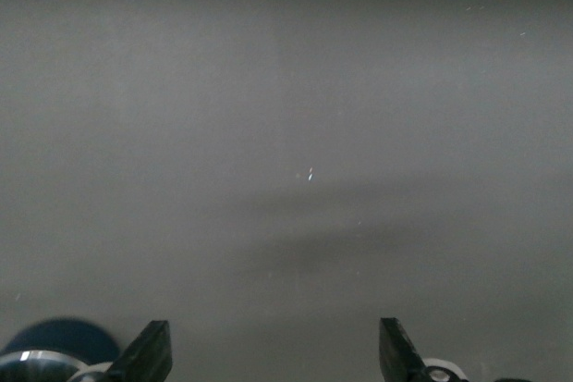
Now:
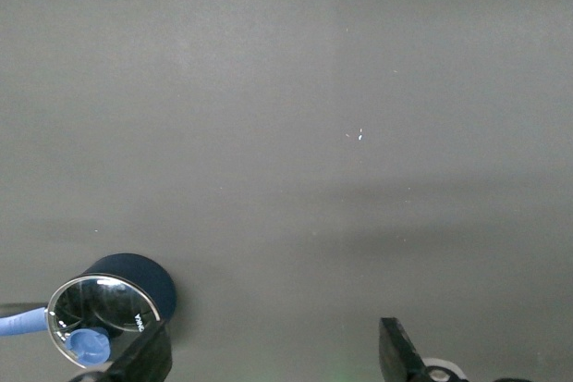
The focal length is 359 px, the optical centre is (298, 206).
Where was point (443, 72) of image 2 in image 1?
[383, 113]
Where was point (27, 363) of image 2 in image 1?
out of view
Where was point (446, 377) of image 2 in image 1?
on the gripper
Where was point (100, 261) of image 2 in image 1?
[26, 331]
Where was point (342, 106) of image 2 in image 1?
[291, 147]
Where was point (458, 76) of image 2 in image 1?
[397, 116]
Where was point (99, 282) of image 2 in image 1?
[27, 360]
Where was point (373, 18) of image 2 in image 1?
[316, 63]
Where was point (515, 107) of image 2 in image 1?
[446, 143]
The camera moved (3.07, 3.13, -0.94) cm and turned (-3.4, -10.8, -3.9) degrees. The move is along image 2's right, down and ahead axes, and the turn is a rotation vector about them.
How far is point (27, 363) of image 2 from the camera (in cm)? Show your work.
In image 1: out of view, so can't triangulate
Estimated depth ~ 65.0 cm
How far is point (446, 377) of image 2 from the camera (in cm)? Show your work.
In image 1: it moves with the camera, so can't triangulate
Estimated depth ~ 10.3 cm
